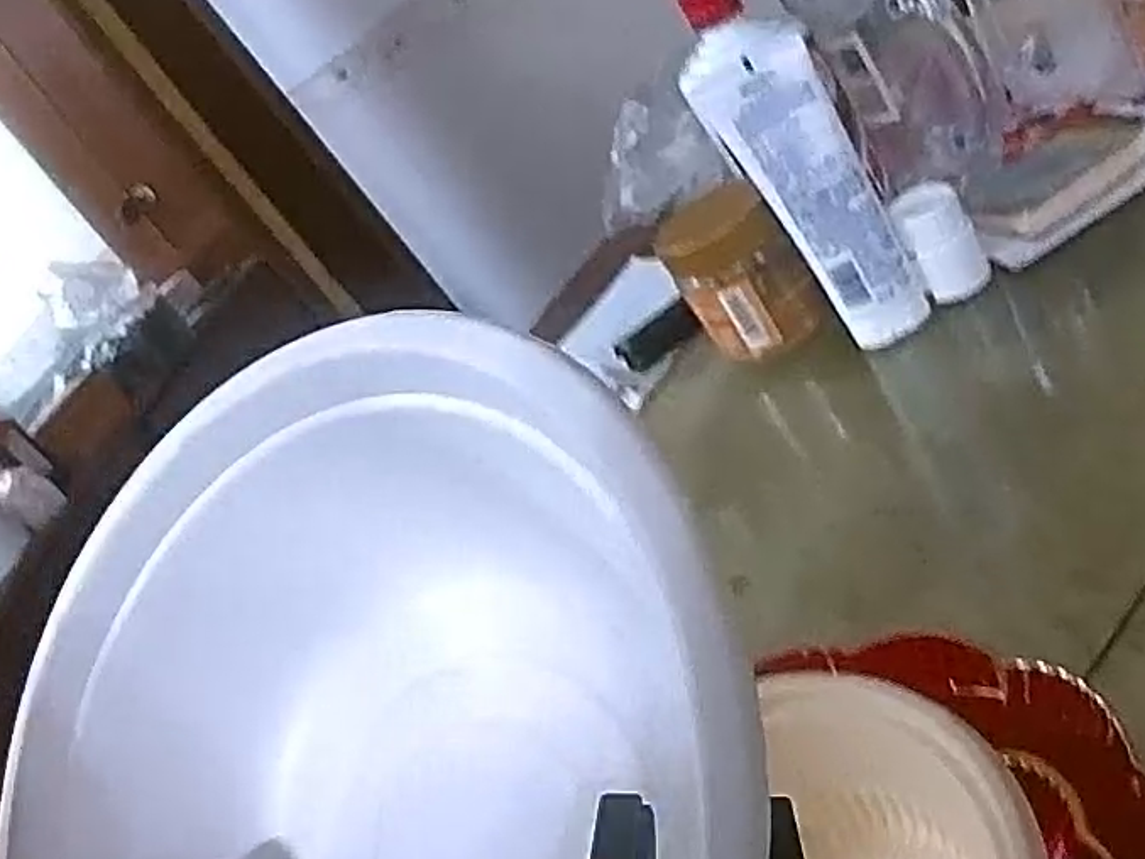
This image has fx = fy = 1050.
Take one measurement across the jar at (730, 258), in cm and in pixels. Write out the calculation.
Actual size ≈ 9.2 cm
Endpoints: (692, 198), (787, 348)
Size in the image = √((787 - 692)² + (348 - 198)²) = 178 px
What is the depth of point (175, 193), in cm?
138.4
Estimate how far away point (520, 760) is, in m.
0.166
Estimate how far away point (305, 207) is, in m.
1.602
